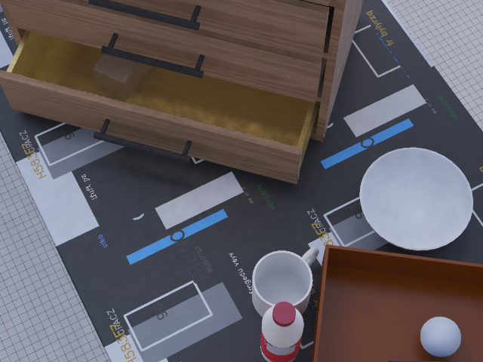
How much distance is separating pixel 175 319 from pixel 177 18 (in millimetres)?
439

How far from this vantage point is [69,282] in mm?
2037

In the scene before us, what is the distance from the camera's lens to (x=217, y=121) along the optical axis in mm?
1457

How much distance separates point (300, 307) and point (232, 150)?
259 mm

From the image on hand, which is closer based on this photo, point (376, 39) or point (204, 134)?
point (204, 134)

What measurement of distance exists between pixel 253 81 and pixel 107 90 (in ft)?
0.914

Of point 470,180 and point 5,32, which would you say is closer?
point 470,180

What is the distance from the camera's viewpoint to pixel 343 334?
1319mm

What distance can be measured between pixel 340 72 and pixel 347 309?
0.378m

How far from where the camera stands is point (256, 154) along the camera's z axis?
1.359 m

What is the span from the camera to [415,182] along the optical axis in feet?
4.664

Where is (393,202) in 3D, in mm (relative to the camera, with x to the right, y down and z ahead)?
(236, 33, 1408)

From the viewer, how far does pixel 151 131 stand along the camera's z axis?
4.574ft

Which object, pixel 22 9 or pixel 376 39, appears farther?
pixel 376 39

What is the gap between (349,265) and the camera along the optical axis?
135.3 cm

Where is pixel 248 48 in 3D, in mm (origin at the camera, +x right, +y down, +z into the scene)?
(10, -184, 1261)

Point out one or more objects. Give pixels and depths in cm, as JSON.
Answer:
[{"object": "ball", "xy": [440, 336], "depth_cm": 126.0}, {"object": "bottle", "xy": [281, 332], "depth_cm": 118.4}]

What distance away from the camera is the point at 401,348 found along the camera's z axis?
51.56 inches
